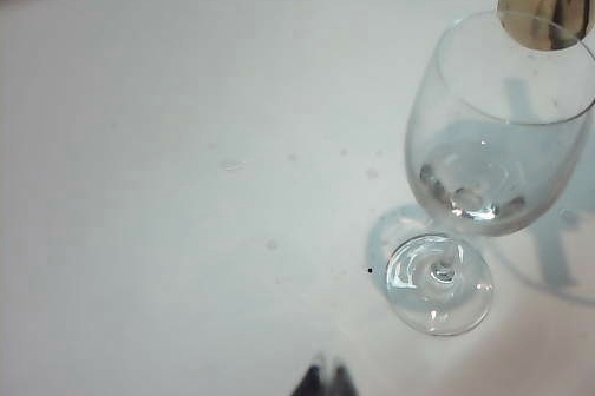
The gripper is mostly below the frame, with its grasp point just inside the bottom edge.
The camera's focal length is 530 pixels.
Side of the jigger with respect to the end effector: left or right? right
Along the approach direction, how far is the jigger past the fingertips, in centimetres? 19.6
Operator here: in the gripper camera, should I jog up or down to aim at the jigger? up
